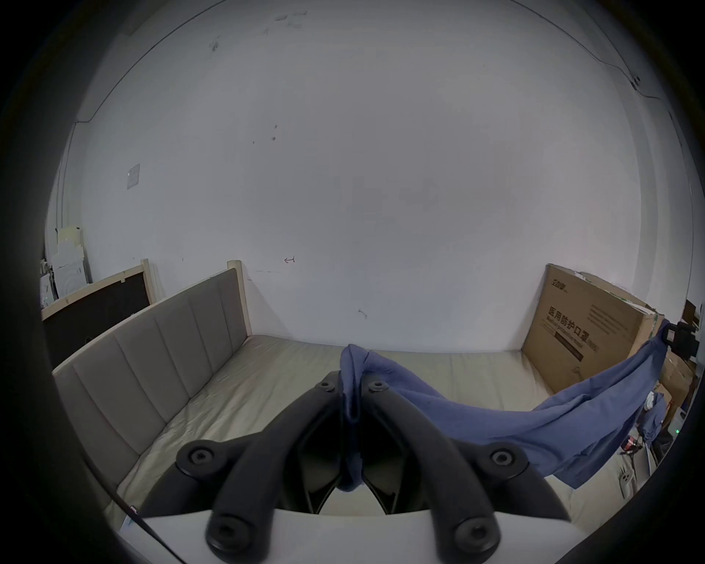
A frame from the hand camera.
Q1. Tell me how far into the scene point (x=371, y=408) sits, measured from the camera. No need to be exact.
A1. approximately 3in

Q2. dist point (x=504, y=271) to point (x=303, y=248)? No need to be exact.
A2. approximately 36in

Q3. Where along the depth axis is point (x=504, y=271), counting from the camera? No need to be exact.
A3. approximately 31in

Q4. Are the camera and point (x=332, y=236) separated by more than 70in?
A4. no

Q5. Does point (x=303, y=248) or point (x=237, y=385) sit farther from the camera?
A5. point (x=303, y=248)

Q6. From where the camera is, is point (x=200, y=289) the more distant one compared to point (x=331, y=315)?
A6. no

